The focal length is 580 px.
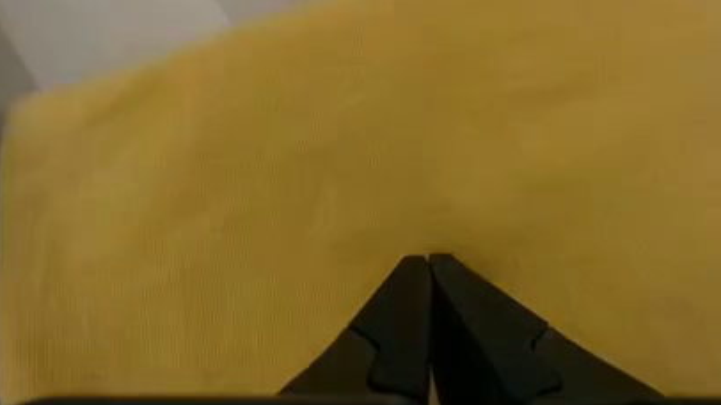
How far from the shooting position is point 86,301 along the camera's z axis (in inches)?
4.64

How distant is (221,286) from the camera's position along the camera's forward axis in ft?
0.38

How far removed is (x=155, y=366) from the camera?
116 mm

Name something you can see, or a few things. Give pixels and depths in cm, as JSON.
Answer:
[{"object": "folded orange-yellow cloth napkin", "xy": [508, 141], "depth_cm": 11.2}]

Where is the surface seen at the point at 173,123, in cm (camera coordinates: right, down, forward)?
(-3.9, -1.7, 12.0)

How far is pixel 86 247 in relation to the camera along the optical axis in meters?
0.12

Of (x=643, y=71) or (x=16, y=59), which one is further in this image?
(x=16, y=59)

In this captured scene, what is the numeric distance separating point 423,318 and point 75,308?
0.08 metres

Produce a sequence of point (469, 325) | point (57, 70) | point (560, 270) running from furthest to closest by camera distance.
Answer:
point (57, 70) → point (560, 270) → point (469, 325)

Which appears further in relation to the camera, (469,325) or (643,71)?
(643,71)

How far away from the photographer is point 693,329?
10.3cm

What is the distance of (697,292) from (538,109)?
0.146ft

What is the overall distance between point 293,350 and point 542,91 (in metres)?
0.07

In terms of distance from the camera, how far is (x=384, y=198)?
0.12m

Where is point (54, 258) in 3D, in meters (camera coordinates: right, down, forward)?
(-0.063, 0.011, 0.119)

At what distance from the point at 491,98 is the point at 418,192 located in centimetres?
2.4

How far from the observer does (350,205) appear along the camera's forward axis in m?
0.12

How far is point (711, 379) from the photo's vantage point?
102 mm
